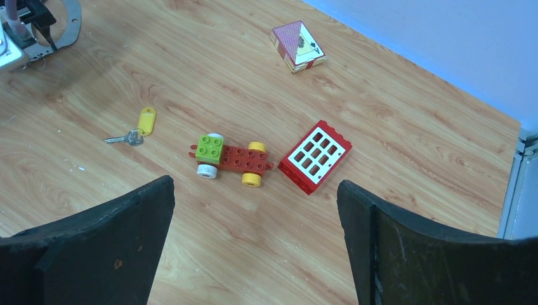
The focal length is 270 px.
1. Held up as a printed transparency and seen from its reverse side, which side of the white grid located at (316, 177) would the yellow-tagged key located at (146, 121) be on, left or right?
right
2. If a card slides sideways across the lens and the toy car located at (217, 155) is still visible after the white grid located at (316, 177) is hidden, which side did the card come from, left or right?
right
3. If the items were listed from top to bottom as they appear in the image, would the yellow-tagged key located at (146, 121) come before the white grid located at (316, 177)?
yes
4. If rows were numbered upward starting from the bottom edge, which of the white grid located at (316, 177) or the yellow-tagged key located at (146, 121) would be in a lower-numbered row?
the white grid
